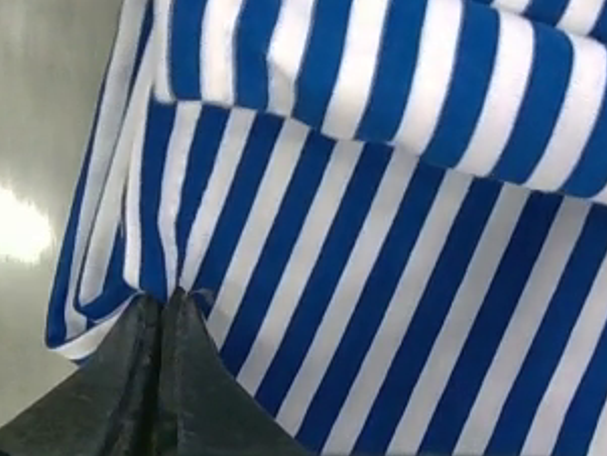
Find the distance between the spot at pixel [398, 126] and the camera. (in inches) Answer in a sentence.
The spot at pixel [398, 126] appears at a camera distance of 4.9 in.
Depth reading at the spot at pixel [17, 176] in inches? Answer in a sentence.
Looking through the camera, the spot at pixel [17, 176] is about 5.9 in away.
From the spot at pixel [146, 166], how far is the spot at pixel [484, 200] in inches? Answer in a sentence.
The spot at pixel [146, 166] and the spot at pixel [484, 200] sit about 2.3 in from each other.
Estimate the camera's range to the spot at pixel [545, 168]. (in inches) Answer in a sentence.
The image puts the spot at pixel [545, 168] at a depth of 5.0 in.
